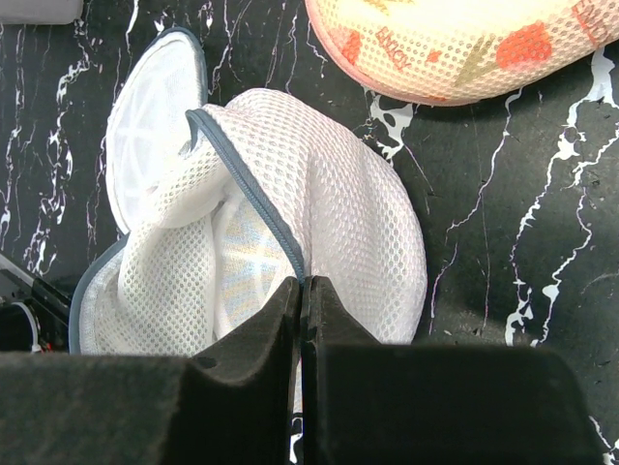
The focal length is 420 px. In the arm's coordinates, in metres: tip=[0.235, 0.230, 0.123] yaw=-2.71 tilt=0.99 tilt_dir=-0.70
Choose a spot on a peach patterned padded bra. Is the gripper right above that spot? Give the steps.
Peach patterned padded bra: pixel (438, 52)
Spot straight below the gripper: (355, 275)
Gap right in the image ~ 0.032 m
Gap up in the image ~ 0.095 m
Image right, in the arm's axes = (cos(yaw), sin(yaw)) = (cos(-2.71), sin(-2.71)) = (-0.908, -0.418)
Image up, in the arm's axes = (-sin(yaw), cos(yaw)) = (0.418, -0.908)
Move = gap right * image right + gap up * image up = 0.032 * (-0.908, -0.418) + 0.095 * (0.418, -0.908) = (0.011, -0.100) m
New position = tip + move = (0.235, 0.230) + (0.011, -0.100) = (0.246, 0.130) m
Distance to move = sqrt(0.011**2 + (-0.100)**2) = 0.101 m
Lined up (within 0.02 m)? 0.101 >= 0.02, so no
